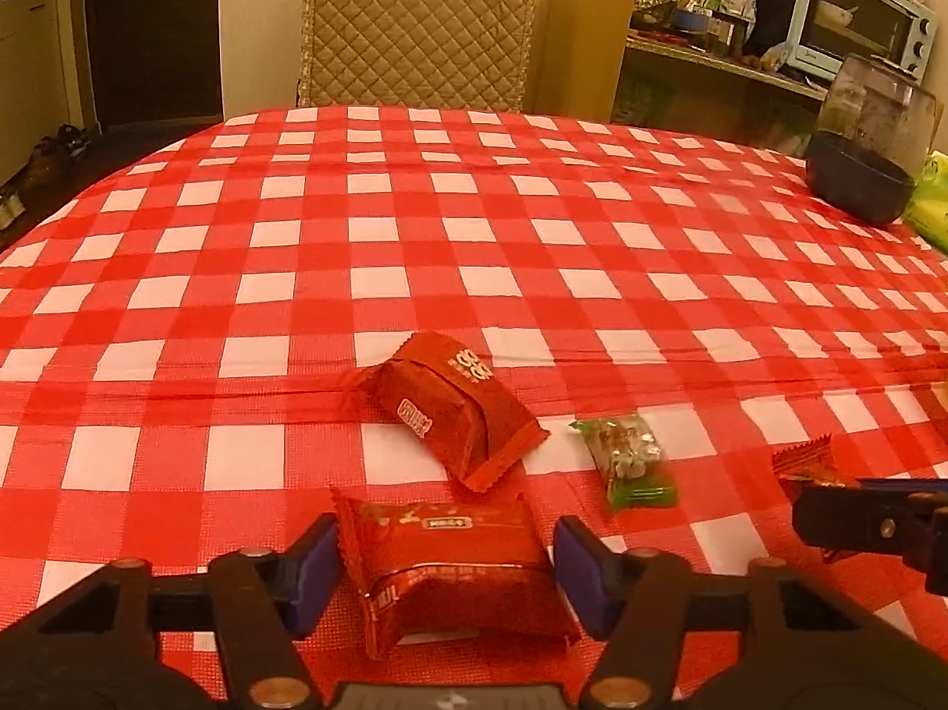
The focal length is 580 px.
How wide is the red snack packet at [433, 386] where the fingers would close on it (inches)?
I'd say 1.4 in.
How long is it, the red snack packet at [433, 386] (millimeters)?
Estimated 56 mm.
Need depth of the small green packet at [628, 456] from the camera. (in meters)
That's 0.191 m.
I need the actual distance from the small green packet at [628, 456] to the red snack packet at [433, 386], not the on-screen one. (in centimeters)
Roughly 7.0 cm in a straight line.
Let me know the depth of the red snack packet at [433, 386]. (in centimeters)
19.4 cm or so.
